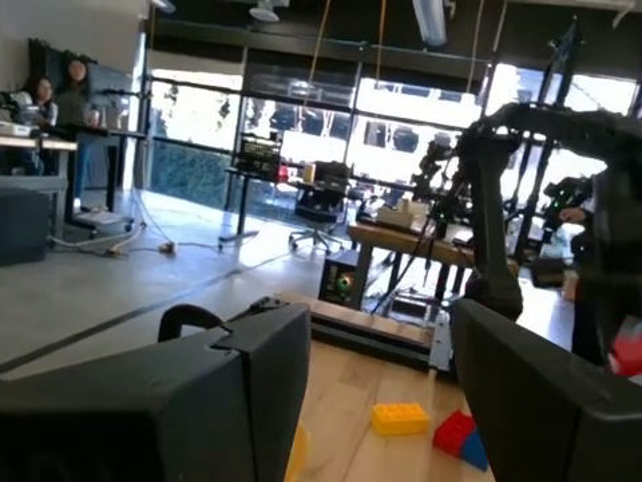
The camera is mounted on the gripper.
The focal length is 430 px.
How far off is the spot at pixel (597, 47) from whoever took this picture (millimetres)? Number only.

4006

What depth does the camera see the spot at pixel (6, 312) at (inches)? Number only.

91

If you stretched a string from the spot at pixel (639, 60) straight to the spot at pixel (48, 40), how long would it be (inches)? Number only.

215

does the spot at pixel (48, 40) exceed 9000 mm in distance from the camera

no

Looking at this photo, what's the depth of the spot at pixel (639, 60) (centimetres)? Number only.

391

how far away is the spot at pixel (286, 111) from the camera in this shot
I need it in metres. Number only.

4.67

